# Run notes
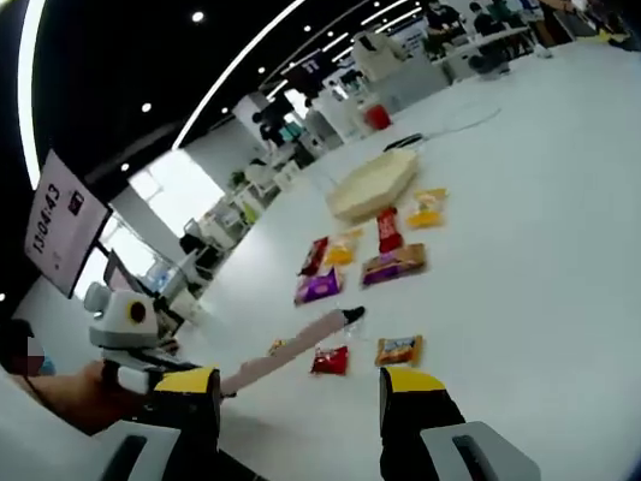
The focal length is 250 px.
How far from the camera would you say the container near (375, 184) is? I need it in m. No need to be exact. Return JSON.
{"result_m": 0.5}
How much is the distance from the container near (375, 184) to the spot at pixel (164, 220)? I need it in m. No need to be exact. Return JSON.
{"result_m": 5.2}
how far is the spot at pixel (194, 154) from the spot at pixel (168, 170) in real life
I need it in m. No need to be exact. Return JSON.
{"result_m": 0.7}
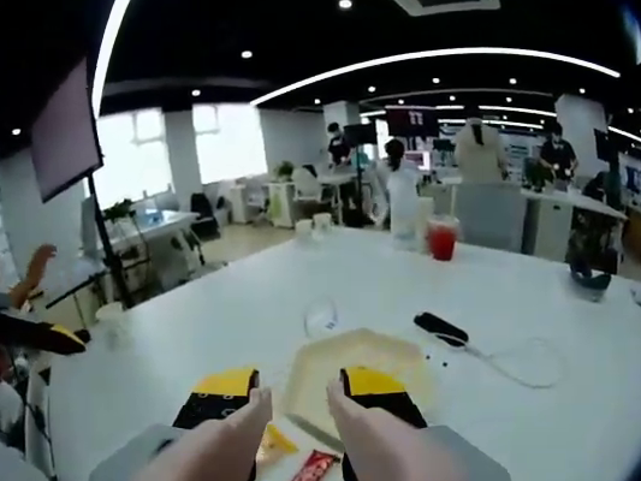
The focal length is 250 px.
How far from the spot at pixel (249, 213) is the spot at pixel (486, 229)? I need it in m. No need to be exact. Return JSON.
{"result_m": 4.2}
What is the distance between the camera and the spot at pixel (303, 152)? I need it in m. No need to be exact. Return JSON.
{"result_m": 6.5}
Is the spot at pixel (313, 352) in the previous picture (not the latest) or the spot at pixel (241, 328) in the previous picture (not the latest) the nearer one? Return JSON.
{"result": "spot at pixel (313, 352) in the previous picture (not the latest)"}
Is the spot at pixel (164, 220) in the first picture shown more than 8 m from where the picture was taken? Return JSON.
{"result": false}
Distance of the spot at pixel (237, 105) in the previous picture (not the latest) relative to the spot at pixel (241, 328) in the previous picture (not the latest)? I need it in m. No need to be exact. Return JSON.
{"result_m": 6.5}
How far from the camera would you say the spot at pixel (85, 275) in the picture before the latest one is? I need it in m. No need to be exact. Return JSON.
{"result_m": 3.0}
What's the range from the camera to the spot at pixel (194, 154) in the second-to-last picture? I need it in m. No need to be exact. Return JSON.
{"result_m": 5.2}
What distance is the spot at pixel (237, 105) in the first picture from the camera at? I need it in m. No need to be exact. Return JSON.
{"result_m": 5.5}
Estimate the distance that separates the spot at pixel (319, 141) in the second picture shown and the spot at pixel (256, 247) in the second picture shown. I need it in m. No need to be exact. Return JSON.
{"result_m": 4.6}
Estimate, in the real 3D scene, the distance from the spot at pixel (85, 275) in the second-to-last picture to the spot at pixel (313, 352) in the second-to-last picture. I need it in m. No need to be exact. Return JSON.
{"result_m": 4.8}
